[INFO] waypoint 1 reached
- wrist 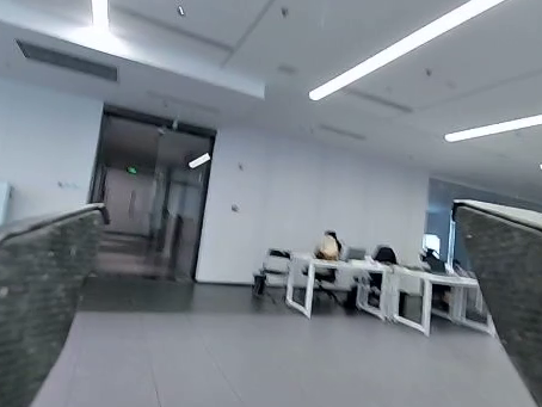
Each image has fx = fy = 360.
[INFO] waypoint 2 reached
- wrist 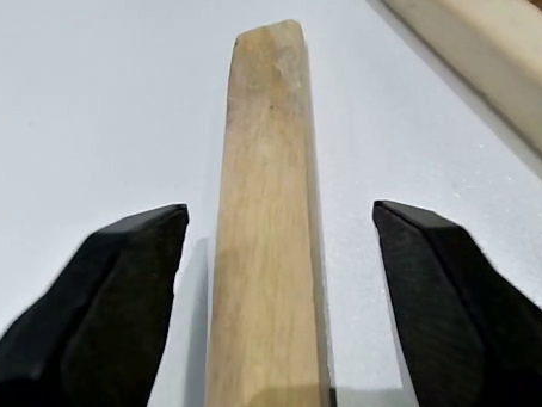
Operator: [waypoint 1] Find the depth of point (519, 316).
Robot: 7.7 centimetres
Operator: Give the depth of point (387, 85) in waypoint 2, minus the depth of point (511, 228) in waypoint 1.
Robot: 5.7 centimetres
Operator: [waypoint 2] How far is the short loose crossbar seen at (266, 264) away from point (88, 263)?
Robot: 3.8 centimetres
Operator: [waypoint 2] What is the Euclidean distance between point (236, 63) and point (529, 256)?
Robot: 10.9 centimetres
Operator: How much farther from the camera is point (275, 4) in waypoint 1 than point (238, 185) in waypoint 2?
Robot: 256.6 centimetres
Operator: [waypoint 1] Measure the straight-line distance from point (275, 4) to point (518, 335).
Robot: 299.1 centimetres
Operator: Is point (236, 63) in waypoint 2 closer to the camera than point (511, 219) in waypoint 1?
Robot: No
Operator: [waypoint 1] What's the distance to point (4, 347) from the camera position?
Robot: 8.0 centimetres
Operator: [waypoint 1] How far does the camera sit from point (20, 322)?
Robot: 8.2 centimetres
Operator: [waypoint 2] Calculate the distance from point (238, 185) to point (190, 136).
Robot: 4.4 centimetres
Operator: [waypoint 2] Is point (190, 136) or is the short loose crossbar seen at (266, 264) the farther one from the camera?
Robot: Point (190, 136)
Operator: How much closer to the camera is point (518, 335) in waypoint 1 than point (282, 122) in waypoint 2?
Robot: 3.3 centimetres
